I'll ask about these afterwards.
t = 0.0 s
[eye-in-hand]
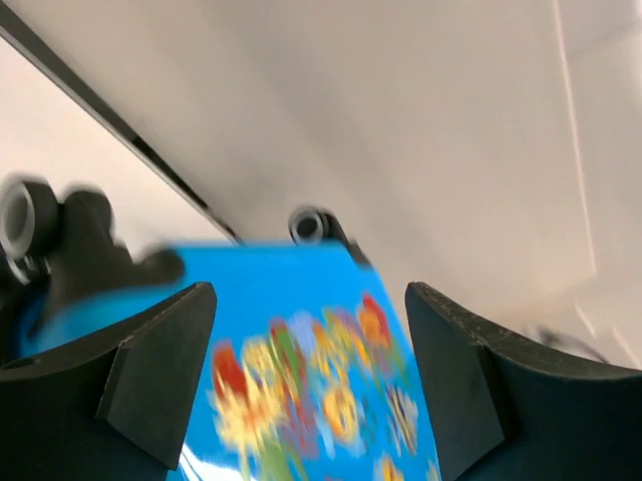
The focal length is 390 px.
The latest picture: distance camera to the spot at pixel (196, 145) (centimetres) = 57.9
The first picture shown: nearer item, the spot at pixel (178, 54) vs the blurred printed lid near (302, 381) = blurred printed lid near (302, 381)
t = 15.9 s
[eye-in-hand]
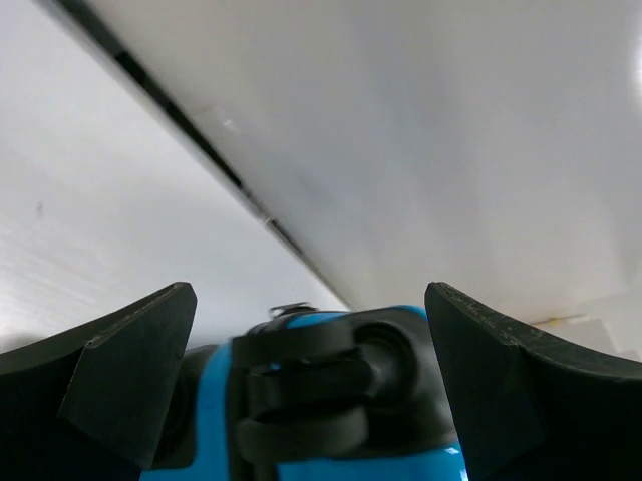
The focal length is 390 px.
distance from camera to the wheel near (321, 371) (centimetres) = 16.8
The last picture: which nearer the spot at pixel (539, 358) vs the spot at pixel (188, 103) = spot at pixel (539, 358)
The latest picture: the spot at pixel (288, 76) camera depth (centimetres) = 38.9
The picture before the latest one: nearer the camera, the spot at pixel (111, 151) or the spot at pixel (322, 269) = spot at pixel (322, 269)
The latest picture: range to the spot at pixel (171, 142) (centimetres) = 40.1
